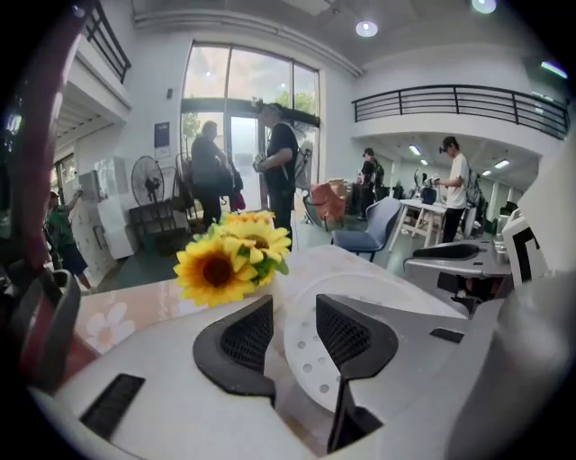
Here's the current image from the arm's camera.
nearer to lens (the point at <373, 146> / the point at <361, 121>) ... the point at <361, 121>
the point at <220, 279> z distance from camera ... 0.16 m
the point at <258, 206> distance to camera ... 3.47 m
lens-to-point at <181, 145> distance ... 1.93 m
